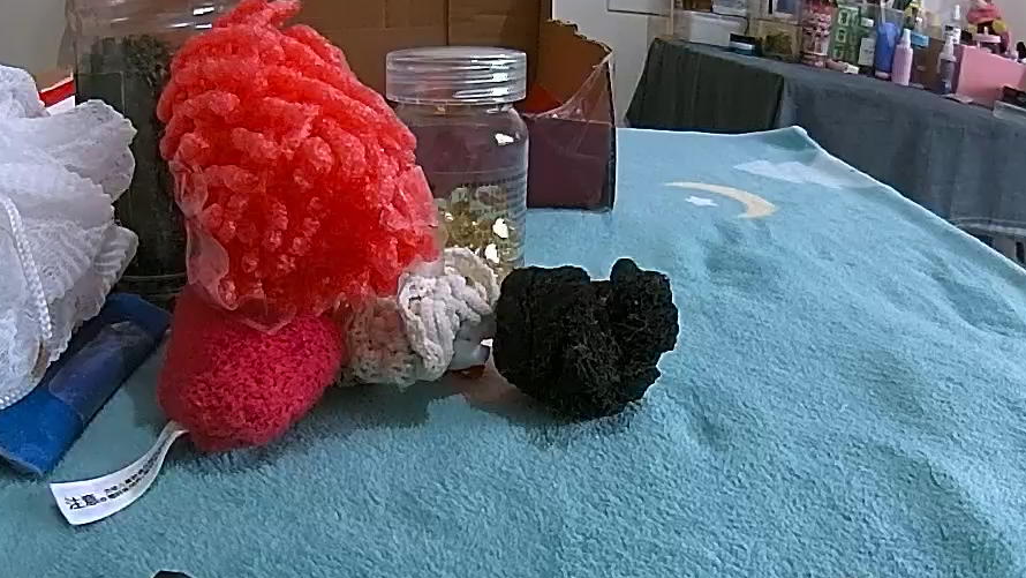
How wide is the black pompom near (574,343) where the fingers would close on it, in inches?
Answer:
approx. 1.6 in
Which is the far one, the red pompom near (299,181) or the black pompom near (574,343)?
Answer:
the black pompom
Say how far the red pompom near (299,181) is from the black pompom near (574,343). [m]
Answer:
approx. 0.064 m
